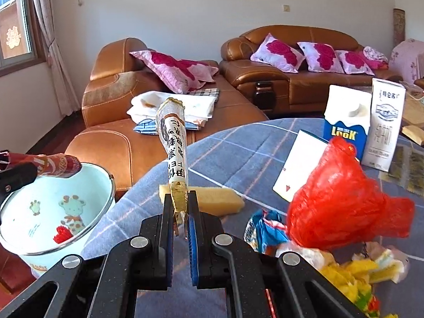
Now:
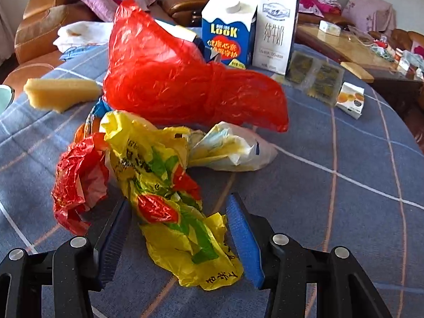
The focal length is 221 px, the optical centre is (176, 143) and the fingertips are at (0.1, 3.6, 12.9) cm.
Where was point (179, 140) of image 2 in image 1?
[366, 273]
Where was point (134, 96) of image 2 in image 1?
[320, 231]
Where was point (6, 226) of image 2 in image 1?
out of view
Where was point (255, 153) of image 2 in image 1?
[406, 270]
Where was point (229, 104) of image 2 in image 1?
[382, 226]
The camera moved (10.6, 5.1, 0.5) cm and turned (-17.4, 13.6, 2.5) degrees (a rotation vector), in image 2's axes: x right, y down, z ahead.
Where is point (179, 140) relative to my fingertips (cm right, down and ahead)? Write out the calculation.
Match in image 1: (366, 273)
Lens distortion: too large to triangulate
Depth ≈ 13.2 cm
Right of the camera = (x - centre x) · depth / focal length = (179 - 176) · 13.2 / 221 = 0.2 cm
Down from the camera = (y - centre y) · depth / focal length = (140 - 143) · 13.2 / 221 = -0.2 cm
From the fingertips = (right, down, depth) - fingertips = (0.2, -0.2, 13.2) - (0.1, 3.6, 12.9) = (0.1, -3.8, 0.3) cm
Is that point where the fingertips would close? no
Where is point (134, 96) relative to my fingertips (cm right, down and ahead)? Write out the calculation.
Match in image 1: (320, 231)
Lens distortion: too large to triangulate
Depth ≈ 15.5 cm
Right of the camera ≈ -3.1 cm
Down from the camera ≈ -3.4 cm
From the fingertips = (right, down, depth) - fingertips = (-3.1, -3.4, 15.5) - (0.1, 3.6, 12.9) = (-3.2, -7.0, 2.6) cm
Is that point where the fingertips would close? no
